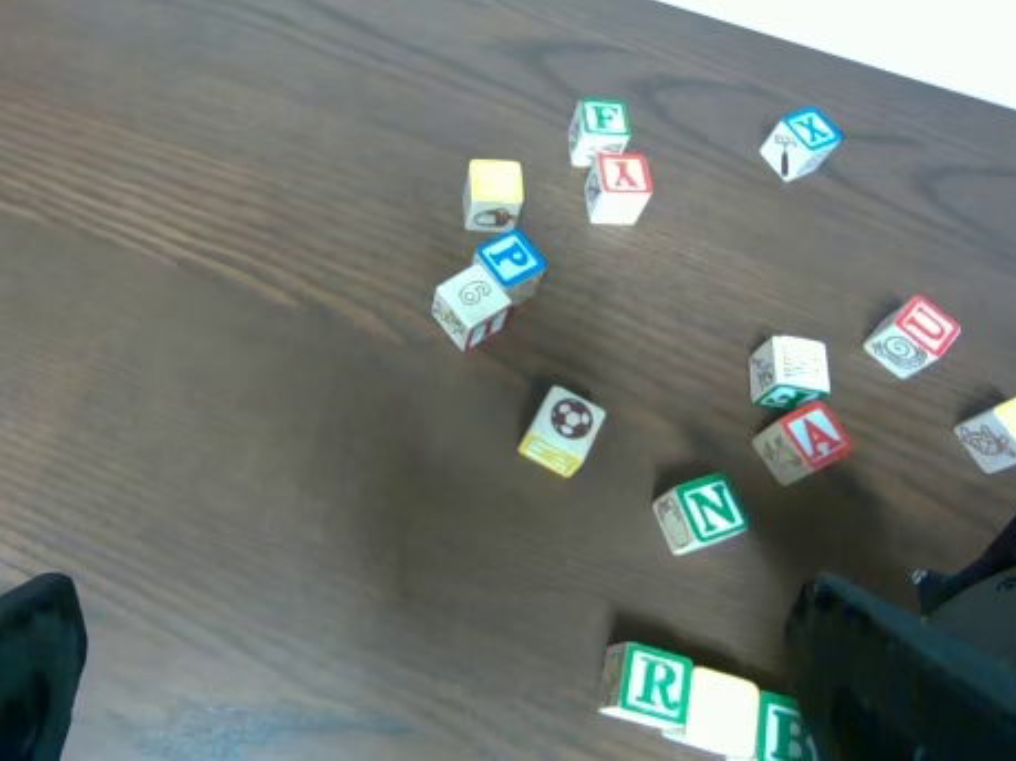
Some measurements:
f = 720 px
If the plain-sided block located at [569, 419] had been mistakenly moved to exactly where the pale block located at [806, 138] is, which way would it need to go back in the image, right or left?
left
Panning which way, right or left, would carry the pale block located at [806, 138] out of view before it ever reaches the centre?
left
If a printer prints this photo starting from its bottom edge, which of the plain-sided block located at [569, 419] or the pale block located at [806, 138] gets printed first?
the plain-sided block
